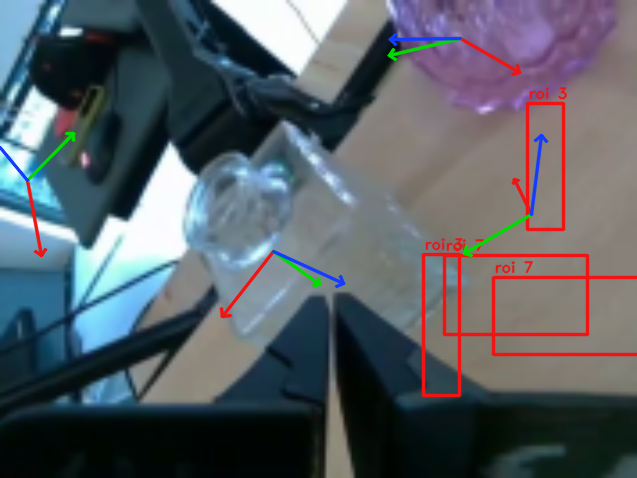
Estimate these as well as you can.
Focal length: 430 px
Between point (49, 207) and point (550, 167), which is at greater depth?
Farther: point (49, 207)
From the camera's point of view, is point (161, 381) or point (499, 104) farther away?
My answer is point (161, 381).
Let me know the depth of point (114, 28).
Point (114, 28) sits about 67.8 centimeters away.
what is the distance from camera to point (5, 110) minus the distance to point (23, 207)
I'd say -57.9 centimeters.
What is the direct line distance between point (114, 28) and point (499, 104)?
~71.0 centimeters
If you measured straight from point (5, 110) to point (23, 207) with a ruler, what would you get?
About 82.8 centimeters, straight-line.
